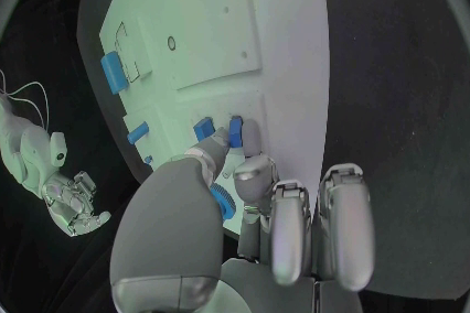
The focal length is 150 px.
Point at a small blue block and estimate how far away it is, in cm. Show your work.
Position in the image: (204, 129)
Edge pixels: (195, 133), (212, 123)
Apparent size = √((212 - 195)² + (133 - 123)²) = 20 px
Physical size ≈ 1.9 cm
Depth = focal length × physical size / apparent size = 150 × 1.9 / 20 = 14.2 cm
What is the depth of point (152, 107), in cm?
20.9
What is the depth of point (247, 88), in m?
0.12
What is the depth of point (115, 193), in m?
0.78
